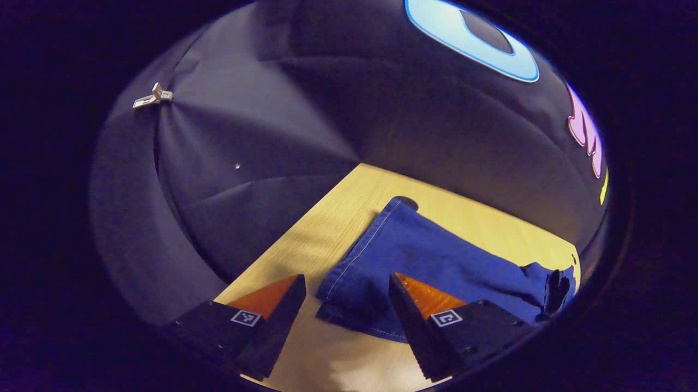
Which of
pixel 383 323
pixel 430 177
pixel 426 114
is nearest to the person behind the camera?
pixel 383 323

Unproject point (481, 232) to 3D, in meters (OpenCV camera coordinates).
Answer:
(0.285, 0.083, 0.287)

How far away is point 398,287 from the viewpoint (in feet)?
0.39

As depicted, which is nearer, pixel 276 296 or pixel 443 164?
pixel 276 296

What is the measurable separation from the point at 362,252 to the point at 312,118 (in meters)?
0.34

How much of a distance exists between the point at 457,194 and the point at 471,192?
0.04m

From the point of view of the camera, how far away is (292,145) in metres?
0.39

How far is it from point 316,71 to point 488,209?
573 millimetres

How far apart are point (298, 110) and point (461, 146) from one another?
1.209ft

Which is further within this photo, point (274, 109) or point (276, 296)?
point (274, 109)

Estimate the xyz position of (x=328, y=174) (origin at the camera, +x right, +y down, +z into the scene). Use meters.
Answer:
(-0.054, -0.075, 0.469)

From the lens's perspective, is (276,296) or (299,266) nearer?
(276,296)

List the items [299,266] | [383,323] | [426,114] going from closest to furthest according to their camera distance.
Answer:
[383,323] → [299,266] → [426,114]

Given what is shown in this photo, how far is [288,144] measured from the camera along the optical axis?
38.4 centimetres

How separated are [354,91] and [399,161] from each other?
0.21 meters

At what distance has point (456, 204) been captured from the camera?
1.175 ft

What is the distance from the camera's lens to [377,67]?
0.24m

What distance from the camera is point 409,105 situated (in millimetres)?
277

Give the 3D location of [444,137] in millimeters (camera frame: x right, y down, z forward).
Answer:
(194, -141, 296)

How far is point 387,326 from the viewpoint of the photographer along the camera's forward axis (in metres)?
0.13

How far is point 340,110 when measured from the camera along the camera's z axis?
0.34 meters

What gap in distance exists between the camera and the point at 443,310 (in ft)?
0.23

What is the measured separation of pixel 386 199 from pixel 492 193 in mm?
285
